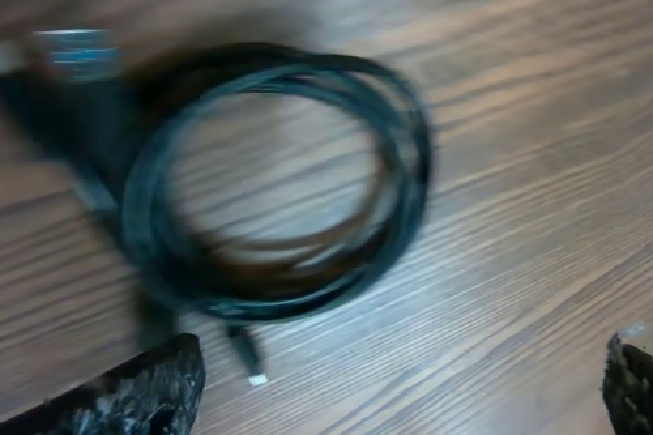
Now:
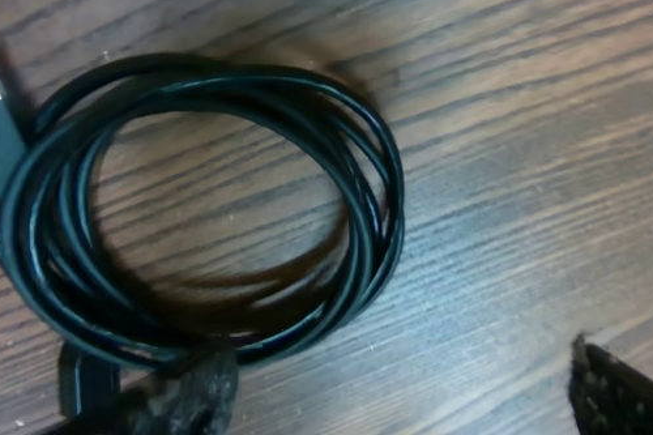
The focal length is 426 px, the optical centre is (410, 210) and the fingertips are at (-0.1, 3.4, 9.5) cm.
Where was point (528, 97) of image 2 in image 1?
[528, 88]
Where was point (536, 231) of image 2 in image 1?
[528, 199]
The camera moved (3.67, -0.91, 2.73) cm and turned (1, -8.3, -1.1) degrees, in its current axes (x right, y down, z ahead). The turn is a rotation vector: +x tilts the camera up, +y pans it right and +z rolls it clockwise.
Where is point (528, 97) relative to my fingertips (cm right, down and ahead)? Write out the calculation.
Same point in image 1: (528, 88)
Lens distortion: small
Without the rotation = (528, 88) rotated by (-1, 8.3, 1.1) degrees = (599, 93)
Parallax in x = 599 - 528 = 71 px
Pixels from centre = 599 - 410 = 189 px
Depth = (focal length · move right - pixels from centre · move ahead) / parallax = (426 · 3.67 - 189 · 2.73) / 71 = (1563.42 - 515.97) / 71 = 1047.45 / 71 = 14.8 cm
Right of the camera = (x - centre x) · depth / focal length = (528 - 410) · 14.8 / 426 = 4.1 cm
Down from the camera = (y - centre y) · depth / focal length = (97 - 210) · 14.8 / 426 = -3.9 cm
Offset = (right, down, depth) - fingertips = (4.1, -3.9, 14.8) - (-0.1, 3.4, 9.5) = (4.2, -7.3, 5.3) cm
Would closing now pinch that exact spot? no
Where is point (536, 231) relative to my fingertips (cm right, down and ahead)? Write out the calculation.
Same point in image 1: (528, 199)
Lens distortion: small
Without the rotation = (528, 199) rotated by (-1, 8.3, 1.1) degrees = (598, 209)
Parallax in x = 598 - 536 = 62 px
Pixels from centre = 598 - 410 = 188 px
Depth = (focal length · move right - pixels from centre · move ahead) / parallax = (426 · 3.67 - 188 · 2.73) / 62 = (1563.42 - 513.24) / 62 = 1050.18 / 62 = 16.9 cm
Right of the camera = (x - centre x) · depth / focal length = (536 - 410) · 16.9 / 426 = 5.0 cm
Down from the camera = (y - centre y) · depth / focal length = (231 - 210) · 16.9 / 426 = 0.8 cm
Offset = (right, down, depth) - fingertips = (5.0, 0.8, 16.9) - (-0.1, 3.4, 9.5) = (5.1, -2.6, 7.4) cm
Would closing now pinch that exact spot? no
